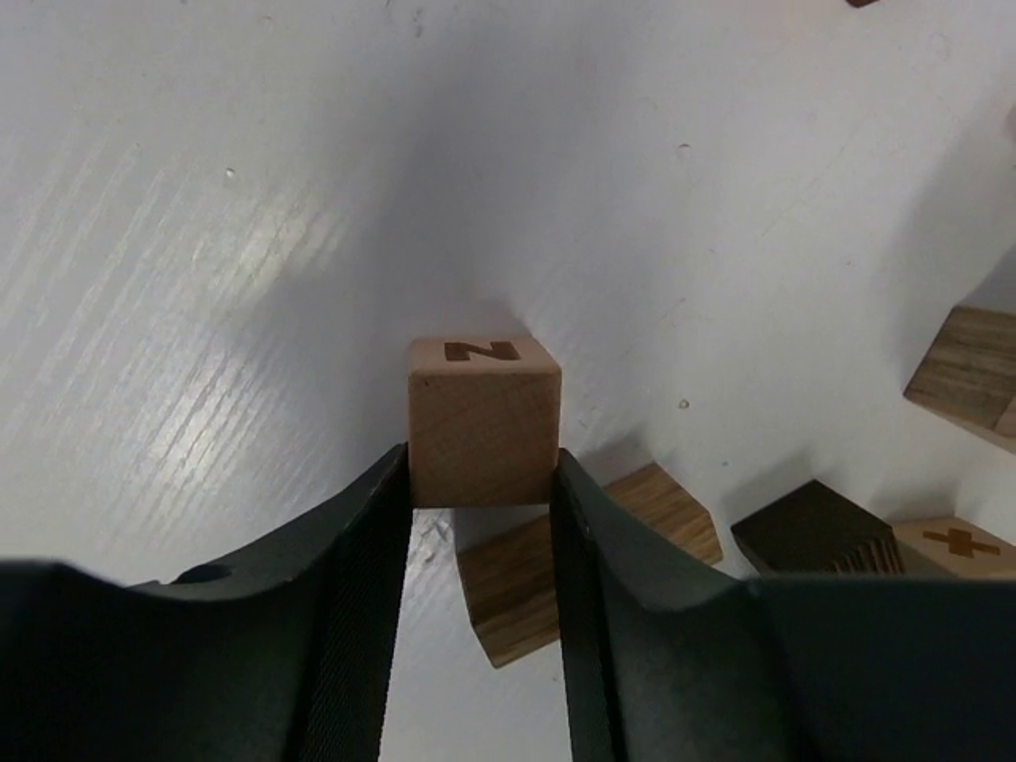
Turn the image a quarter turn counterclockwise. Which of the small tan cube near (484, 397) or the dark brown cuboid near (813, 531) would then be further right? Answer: the dark brown cuboid
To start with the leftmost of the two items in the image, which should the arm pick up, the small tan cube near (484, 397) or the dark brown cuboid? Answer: the small tan cube
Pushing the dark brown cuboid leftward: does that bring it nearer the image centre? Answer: yes
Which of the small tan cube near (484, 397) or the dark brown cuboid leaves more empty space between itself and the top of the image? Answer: the dark brown cuboid
